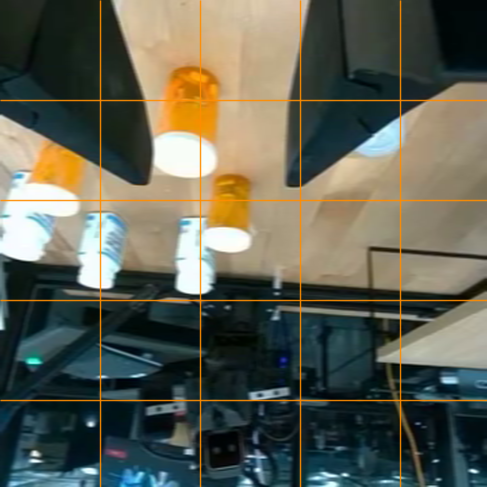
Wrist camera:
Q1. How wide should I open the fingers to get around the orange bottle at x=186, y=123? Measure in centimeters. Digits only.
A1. 4.0

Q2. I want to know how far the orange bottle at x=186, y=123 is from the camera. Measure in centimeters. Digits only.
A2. 29.0

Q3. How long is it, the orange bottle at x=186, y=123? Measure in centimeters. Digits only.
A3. 7.7

